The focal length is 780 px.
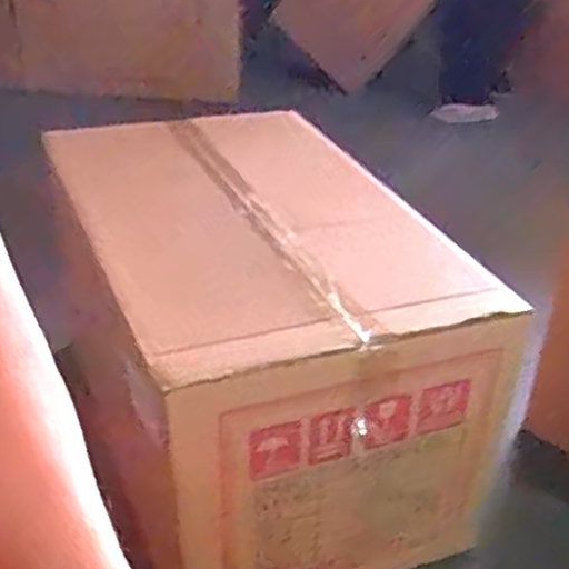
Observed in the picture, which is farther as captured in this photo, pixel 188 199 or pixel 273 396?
pixel 188 199

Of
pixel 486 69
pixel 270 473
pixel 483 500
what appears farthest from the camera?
pixel 486 69

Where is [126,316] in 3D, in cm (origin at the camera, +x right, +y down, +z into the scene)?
(-17.7, 3.9, 89.0)

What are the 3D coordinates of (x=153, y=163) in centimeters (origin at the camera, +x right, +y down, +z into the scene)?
(-19.4, -17.5, 121.7)

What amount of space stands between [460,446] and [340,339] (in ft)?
0.857

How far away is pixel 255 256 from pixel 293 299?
0.115 metres

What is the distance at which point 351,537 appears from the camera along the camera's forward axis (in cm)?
96.7

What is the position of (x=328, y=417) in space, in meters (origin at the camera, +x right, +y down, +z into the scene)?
(0.050, 0.151, 0.859)

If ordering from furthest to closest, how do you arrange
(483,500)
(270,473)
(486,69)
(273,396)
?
(486,69)
(483,500)
(270,473)
(273,396)

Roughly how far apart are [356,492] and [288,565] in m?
0.132

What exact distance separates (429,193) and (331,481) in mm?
733

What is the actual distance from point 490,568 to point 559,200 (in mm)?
575

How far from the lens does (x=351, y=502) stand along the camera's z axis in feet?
3.081

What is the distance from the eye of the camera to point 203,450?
2.719 ft

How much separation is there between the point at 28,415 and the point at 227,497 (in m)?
0.587

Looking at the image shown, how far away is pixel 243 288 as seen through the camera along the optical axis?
94.9 centimetres

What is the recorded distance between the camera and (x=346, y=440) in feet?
2.898

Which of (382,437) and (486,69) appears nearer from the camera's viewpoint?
(382,437)

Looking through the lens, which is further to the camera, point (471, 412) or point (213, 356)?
point (471, 412)

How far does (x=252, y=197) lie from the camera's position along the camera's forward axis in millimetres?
1143

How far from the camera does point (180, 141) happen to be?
4.189ft

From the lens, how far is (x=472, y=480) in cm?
105.0

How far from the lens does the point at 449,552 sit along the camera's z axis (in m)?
1.097
